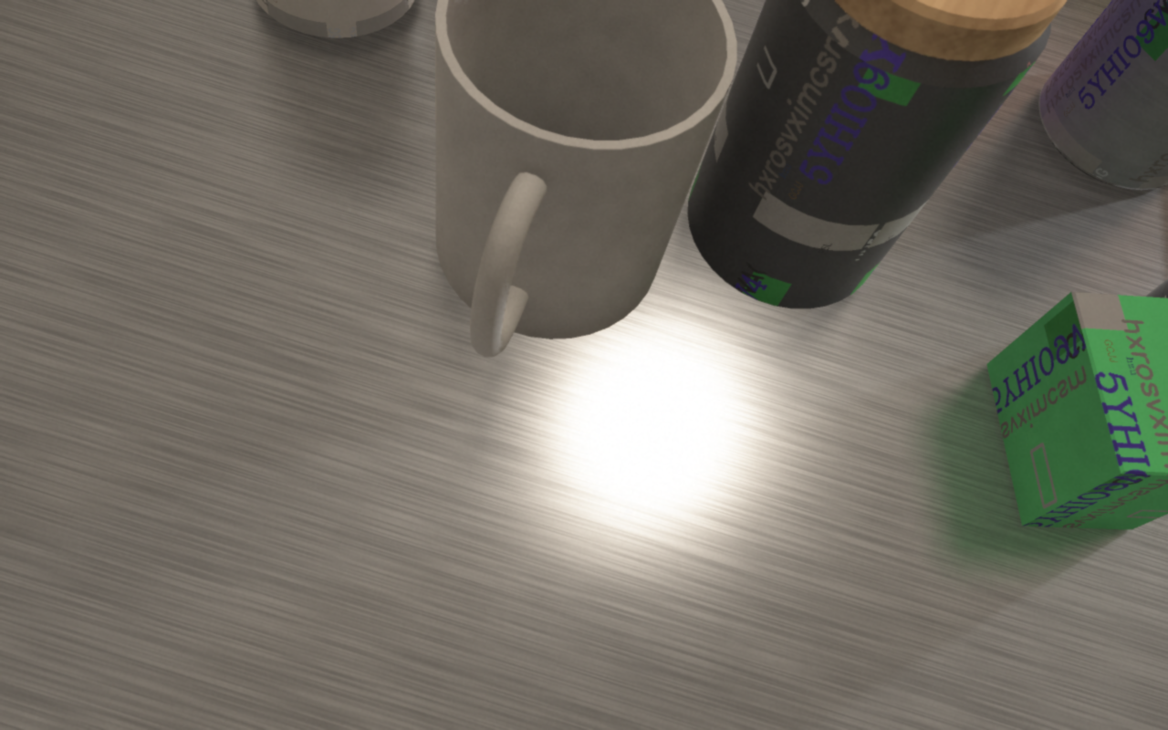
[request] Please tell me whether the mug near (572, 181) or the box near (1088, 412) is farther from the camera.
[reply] the box
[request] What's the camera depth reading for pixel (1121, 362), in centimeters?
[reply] 31.7 centimetres
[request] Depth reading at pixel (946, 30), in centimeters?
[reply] 24.8 centimetres
